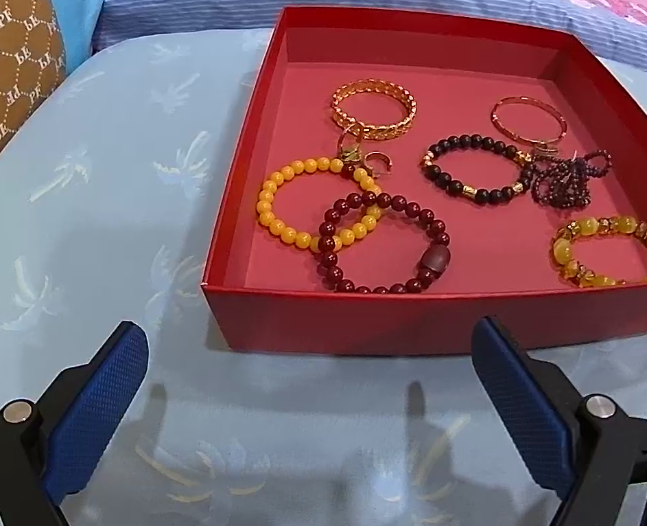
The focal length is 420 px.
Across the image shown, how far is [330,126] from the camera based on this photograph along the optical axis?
0.26m

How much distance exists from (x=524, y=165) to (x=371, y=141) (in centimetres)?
9.6

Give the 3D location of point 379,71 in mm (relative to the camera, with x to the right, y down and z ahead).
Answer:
(44, -144, 295)

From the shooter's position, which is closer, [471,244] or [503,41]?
[471,244]

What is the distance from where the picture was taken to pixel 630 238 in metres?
0.20

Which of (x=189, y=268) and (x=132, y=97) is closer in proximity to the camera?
(x=189, y=268)

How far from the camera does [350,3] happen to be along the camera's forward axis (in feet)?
1.22

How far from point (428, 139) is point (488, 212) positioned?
0.217ft

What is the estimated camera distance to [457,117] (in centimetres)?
26.4

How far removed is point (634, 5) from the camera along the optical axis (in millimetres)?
409

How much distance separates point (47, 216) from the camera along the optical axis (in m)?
0.21

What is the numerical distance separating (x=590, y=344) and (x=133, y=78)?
366 mm

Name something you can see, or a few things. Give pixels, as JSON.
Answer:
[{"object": "red box", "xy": [470, 311]}]

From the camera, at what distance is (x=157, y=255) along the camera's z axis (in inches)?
7.80

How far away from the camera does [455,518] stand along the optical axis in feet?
0.43

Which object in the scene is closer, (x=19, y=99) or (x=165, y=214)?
(x=165, y=214)

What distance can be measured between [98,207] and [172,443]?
5.56 inches

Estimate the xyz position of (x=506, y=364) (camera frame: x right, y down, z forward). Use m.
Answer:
(0.044, 0.026, 0.094)
